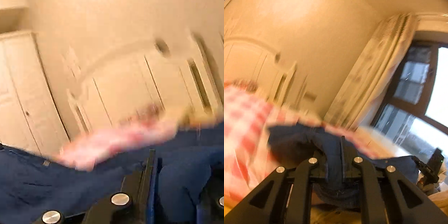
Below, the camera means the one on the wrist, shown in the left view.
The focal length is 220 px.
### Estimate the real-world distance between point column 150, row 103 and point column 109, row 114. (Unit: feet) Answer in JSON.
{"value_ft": 1.7}

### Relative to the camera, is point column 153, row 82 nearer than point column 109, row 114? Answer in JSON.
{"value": true}

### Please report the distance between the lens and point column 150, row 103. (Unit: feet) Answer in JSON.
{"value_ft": 5.8}

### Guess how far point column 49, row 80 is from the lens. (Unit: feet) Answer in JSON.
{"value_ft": 8.8}

